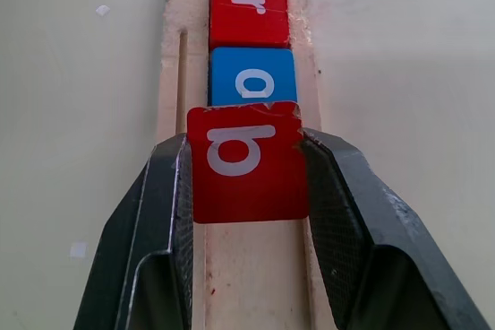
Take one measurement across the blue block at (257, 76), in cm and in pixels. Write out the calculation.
Physical size ≈ 3.0 cm
Opposite edges: (210, 76), (294, 76)
Size in the image = 294 − 210 = 84 px
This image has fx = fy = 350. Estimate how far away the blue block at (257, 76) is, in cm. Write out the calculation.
Distance = focal length × physical size ÷ size in the image = 350 × 3.0 ÷ 84 = 12.5 cm
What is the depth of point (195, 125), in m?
0.096
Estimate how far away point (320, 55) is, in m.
0.140
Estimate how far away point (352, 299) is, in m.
0.063
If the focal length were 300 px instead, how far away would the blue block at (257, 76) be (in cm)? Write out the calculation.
Distance = focal length × physical size ÷ size in the image = 300 × 3.0 ÷ 84 = 10.7 cm
